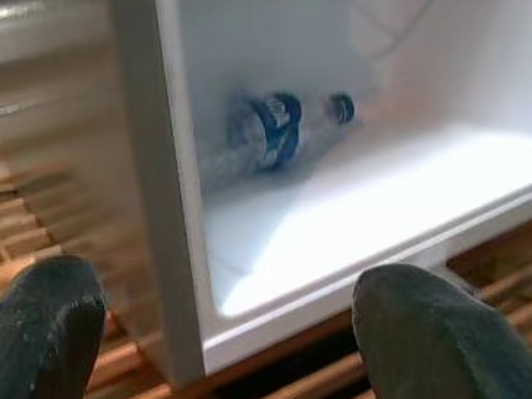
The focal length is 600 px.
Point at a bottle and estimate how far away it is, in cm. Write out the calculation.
Pixel: (271, 135)
Opposite edges: (263, 97), (284, 166)
Size in the image = √((284 − 263)² + (166 − 97)²) = 72 px
Actual size ≈ 6.3 cm
Depth = focal length × actual size ÷ size in the image = 600 × 6.3 ÷ 72 = 52.5 cm
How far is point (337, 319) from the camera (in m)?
0.417
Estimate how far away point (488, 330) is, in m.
0.072
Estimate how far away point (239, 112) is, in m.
0.527
